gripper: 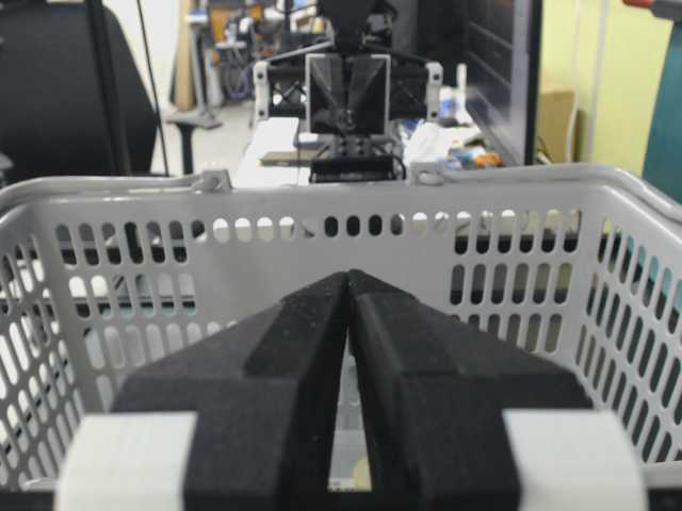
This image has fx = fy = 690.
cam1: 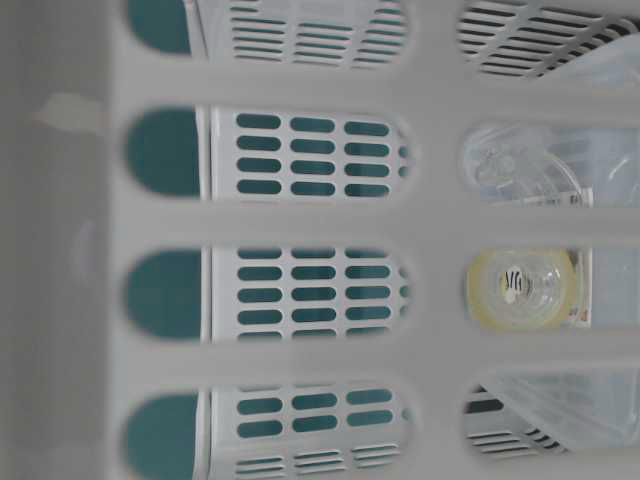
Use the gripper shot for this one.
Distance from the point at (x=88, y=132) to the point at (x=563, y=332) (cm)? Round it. 121
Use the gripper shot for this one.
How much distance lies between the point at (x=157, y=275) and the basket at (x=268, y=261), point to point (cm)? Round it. 7
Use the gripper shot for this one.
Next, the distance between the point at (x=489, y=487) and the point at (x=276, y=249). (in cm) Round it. 35
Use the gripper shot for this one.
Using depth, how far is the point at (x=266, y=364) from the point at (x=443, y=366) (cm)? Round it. 2
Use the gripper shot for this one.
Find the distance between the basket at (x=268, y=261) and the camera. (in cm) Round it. 42
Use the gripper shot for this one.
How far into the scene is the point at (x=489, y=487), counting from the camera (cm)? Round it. 7
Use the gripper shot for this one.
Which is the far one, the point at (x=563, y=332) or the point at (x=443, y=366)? point at (x=563, y=332)
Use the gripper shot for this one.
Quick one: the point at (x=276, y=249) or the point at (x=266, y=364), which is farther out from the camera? point at (x=276, y=249)
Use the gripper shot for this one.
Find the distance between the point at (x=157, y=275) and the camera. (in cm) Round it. 42
